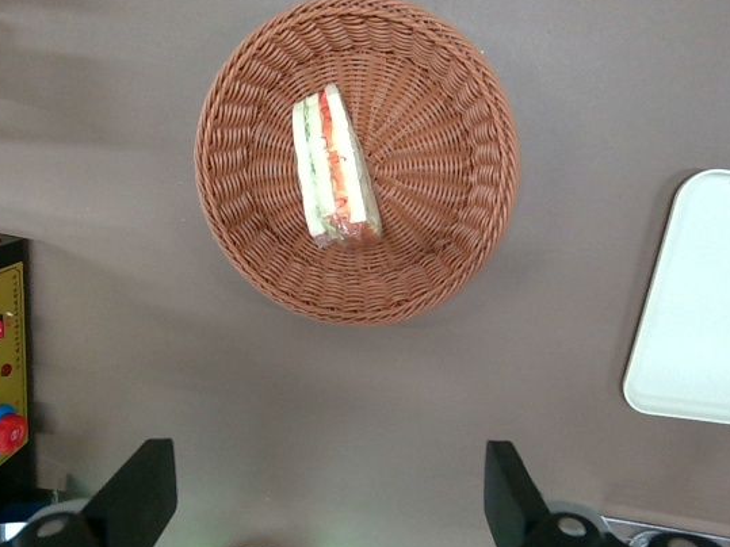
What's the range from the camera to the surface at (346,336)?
58.0 cm
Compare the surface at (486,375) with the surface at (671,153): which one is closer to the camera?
the surface at (671,153)
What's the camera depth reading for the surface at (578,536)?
9.9 cm
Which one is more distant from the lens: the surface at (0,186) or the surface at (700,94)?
the surface at (0,186)
